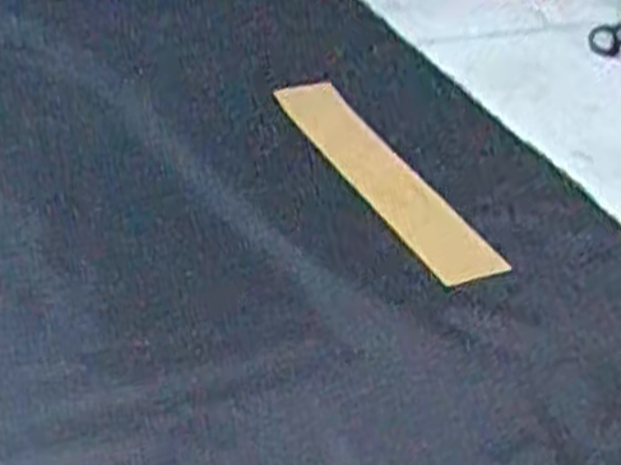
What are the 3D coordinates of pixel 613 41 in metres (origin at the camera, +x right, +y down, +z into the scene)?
(0.354, -0.222, 1.188)

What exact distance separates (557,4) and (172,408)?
2.837 feet

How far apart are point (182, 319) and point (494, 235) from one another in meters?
0.320

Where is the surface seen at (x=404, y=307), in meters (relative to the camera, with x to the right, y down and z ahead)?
(0.071, 0.058, 0.731)

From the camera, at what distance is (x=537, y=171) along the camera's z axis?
0.768 m

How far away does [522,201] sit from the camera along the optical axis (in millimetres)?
772

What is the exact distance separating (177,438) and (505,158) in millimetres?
354

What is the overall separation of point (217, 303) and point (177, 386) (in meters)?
0.059

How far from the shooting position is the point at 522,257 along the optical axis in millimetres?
790

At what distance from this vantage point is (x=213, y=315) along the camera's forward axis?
0.591 meters

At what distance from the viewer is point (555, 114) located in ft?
3.331

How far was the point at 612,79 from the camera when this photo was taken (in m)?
1.116

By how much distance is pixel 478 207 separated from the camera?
2.578 ft

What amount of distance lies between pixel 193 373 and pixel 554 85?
623 millimetres

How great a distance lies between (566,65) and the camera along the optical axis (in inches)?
44.17

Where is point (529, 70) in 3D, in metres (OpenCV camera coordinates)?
(0.234, -0.173, 1.078)

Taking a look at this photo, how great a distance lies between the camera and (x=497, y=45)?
1122 millimetres
